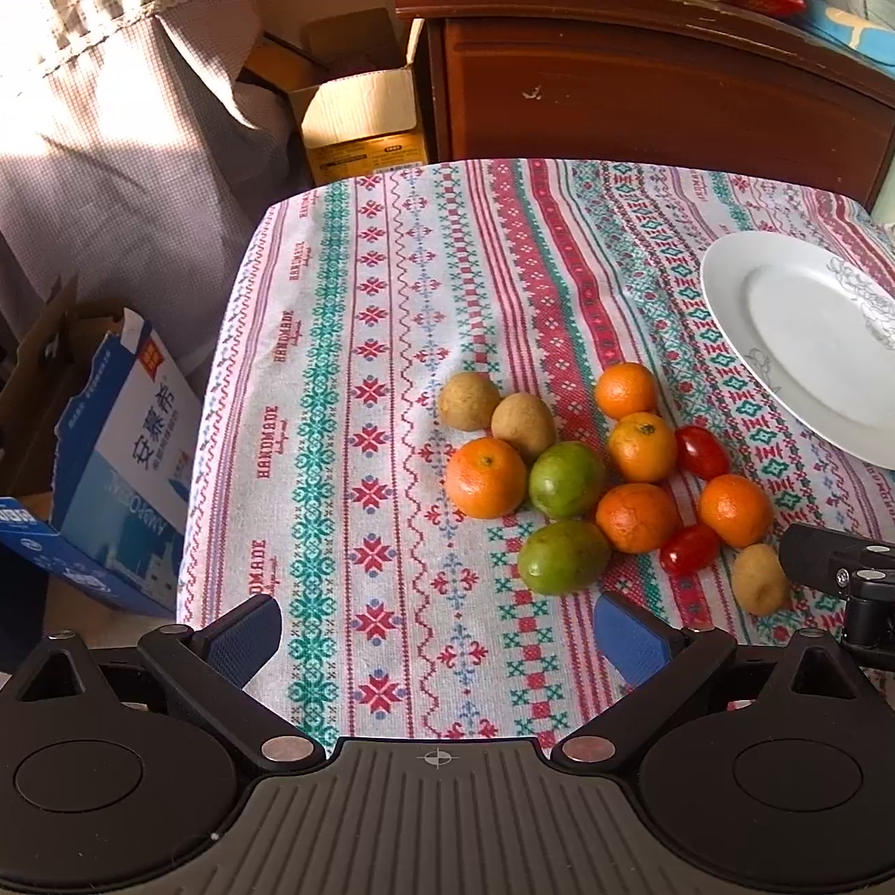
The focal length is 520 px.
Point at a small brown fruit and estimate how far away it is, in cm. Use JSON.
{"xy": [467, 399], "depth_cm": 21.4}
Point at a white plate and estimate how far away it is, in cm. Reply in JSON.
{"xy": [838, 352], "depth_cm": 24.6}
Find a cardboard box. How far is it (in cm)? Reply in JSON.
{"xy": [77, 470], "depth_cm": 34.6}
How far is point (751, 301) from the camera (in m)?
0.266
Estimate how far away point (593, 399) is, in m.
0.242
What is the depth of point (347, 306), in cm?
28.5
